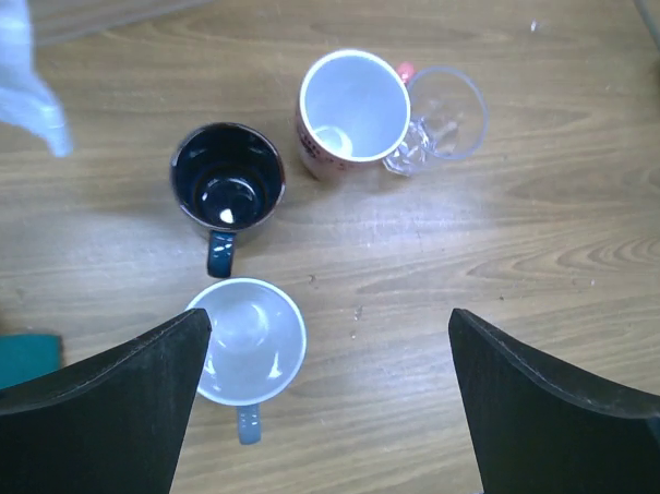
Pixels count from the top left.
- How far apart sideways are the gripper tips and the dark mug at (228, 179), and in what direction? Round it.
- 8 centimeters to the left
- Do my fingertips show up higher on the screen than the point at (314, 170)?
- no
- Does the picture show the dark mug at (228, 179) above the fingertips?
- yes
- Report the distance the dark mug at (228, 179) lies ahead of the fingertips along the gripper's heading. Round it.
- 16 centimeters
